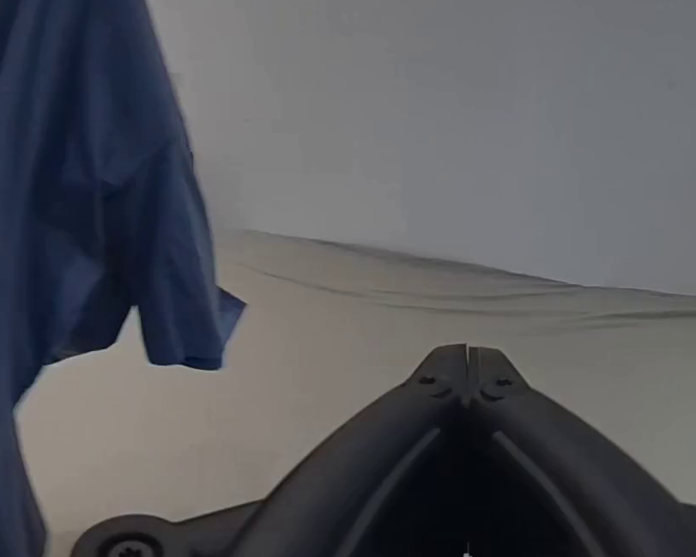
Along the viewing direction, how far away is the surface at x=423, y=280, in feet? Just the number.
4.5
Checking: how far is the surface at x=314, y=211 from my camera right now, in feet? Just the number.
5.4
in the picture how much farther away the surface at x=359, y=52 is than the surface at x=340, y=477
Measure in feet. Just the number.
4.4
